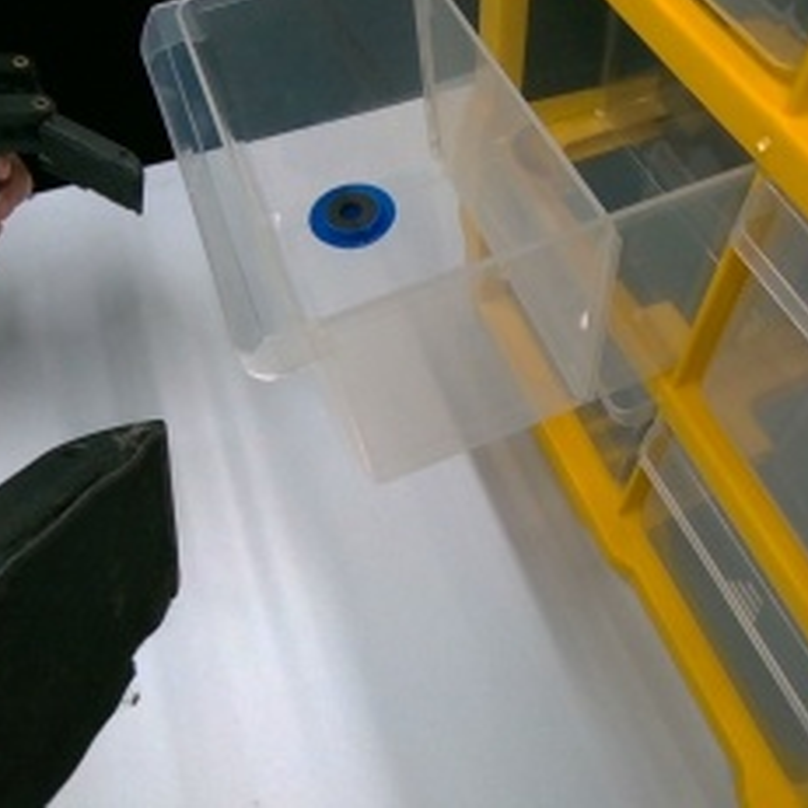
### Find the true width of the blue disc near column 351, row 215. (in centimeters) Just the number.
2.7

